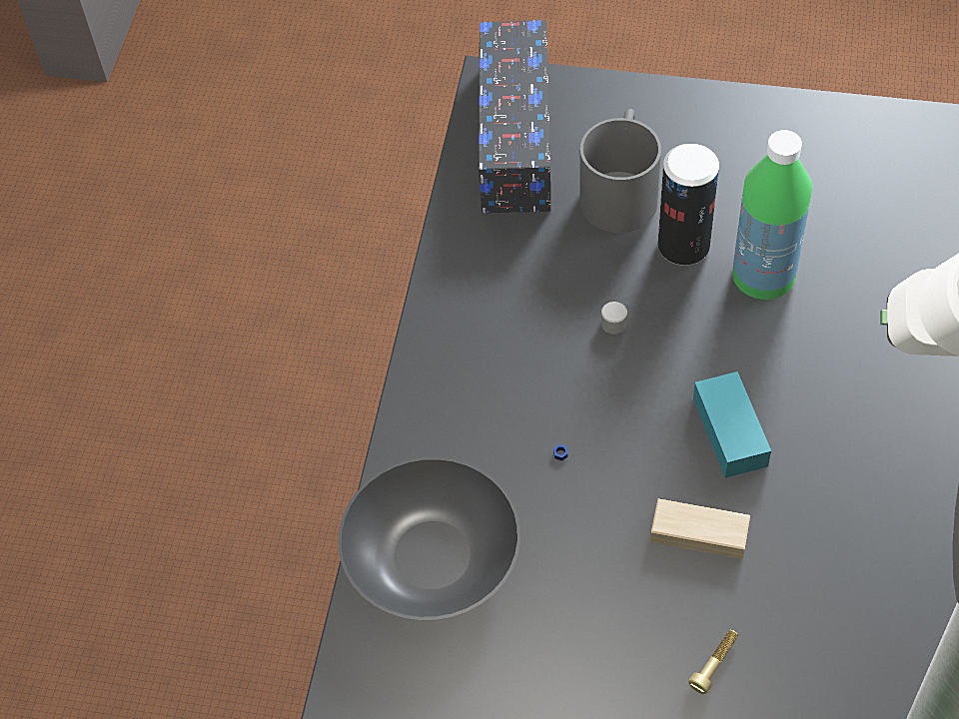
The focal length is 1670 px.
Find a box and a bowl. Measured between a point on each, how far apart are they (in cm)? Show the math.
Box: at (513, 117), depth ≈ 172.7 cm
Bowl: at (429, 538), depth ≈ 153.8 cm
Offset in the image plane ≈ 42.2 cm
Depth offset = 172.7 - 153.8 = 18.9 cm
Distance = √(offset in the image plane² + depth offset²) = √(42.2² + 18.9²) = 46.2 cm
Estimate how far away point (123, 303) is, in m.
2.797
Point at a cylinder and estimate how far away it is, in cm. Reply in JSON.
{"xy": [613, 318], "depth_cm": 164.3}
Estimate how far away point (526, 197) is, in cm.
172.8
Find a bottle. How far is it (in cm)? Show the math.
Pixel: (772, 220)
Opposite edges: (740, 209), (806, 219)
Span in pixels = √((806 - 740)² + (219 - 209)²) = 67 px
Physical span ≈ 6.3 cm
Distance from the camera = focal length · physical span / span in pixels = 1670 · 6.3 / 67 = 157.0 cm
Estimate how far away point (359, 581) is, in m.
1.487
